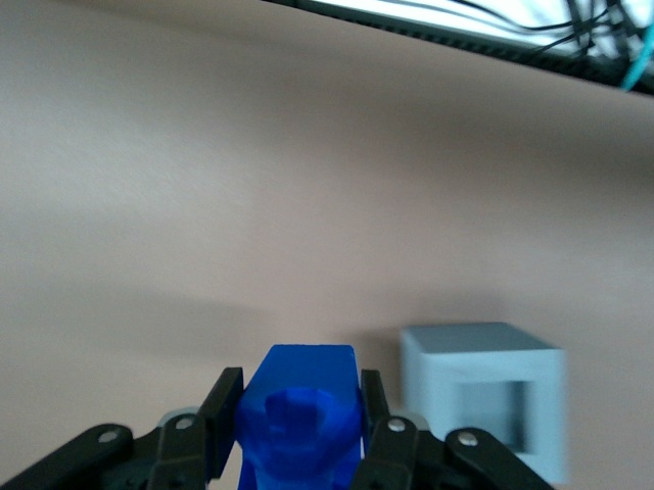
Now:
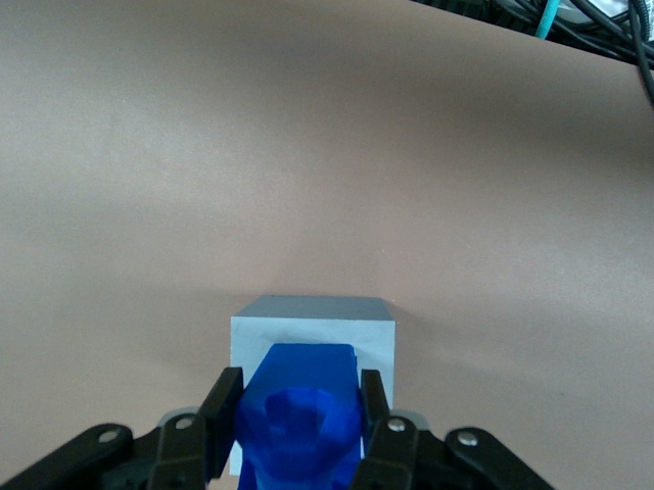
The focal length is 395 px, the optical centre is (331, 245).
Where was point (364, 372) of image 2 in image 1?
on the gripper
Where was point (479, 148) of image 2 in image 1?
[583, 189]
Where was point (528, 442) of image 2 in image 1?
[639, 439]
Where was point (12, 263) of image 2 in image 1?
[176, 313]
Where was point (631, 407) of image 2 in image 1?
out of view
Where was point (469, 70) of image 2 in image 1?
[571, 123]
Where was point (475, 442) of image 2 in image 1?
on the gripper
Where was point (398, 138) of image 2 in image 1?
[514, 184]
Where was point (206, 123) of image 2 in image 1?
[347, 178]
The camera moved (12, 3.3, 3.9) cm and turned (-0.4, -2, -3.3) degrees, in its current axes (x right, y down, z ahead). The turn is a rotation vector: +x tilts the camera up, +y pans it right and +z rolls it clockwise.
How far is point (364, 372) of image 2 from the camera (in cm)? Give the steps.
Match in image 1: it moves with the camera, so can't triangulate
Estimated depth ≈ 14.0 cm
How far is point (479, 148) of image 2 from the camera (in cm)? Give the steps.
Match in image 1: (583, 189)
Lens distortion: small
Without the rotation = (583, 189) rotated by (0.4, 2, 3.3) degrees = (606, 200)
Parallax in x = 606 - 479 = 127 px
Pixels from centre = 606 - 331 = 275 px
Depth = (focal length × move right - pixels from centre × move ahead) / parallax = (395 × 12 - 275 × 3.9) / 127 = (4740 - 1072.5) / 127 = 3667.5 / 127 = 28.9 cm
